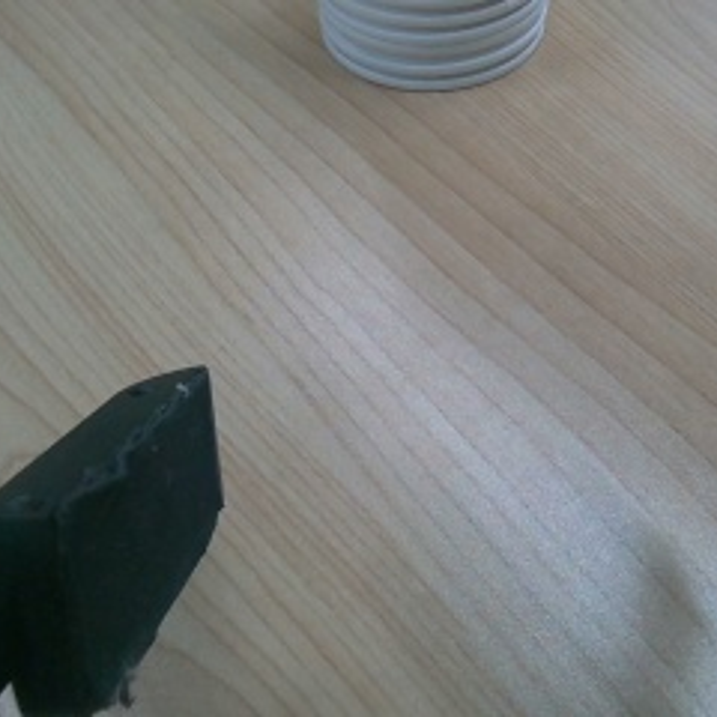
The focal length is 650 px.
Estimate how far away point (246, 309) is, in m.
0.157
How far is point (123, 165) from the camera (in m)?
0.183
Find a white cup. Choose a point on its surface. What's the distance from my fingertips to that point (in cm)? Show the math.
Where the fingertips would meet: at (492, 395), depth: about 11.2 cm
White cup: at (407, 43), depth: about 18.1 cm
Ahead = object depth - fingertip depth = 18.1 - 11.2 = 6.9 cm
Right of the fingertips: about -1.8 cm
Down from the fingertips: about -9.4 cm
Distance = sqrt(ahead^2 + right^2 + down^2) = sqrt(6.9^2 + (-1.8)^2 + (-9.4)^2) = 11.8 cm
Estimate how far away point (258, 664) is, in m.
0.118
